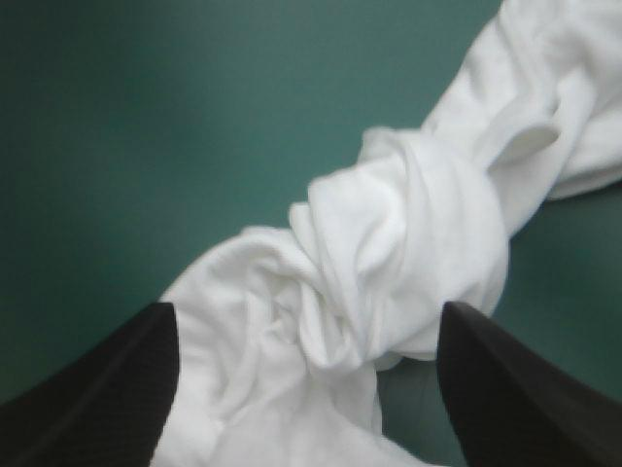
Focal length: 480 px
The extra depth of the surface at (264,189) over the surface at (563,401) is 20.0cm.
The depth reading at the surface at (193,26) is 33.0cm.
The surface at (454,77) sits 29.7cm from the camera.
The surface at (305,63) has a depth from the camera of 31.0cm.
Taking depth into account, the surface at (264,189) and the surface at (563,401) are 21.4cm apart.
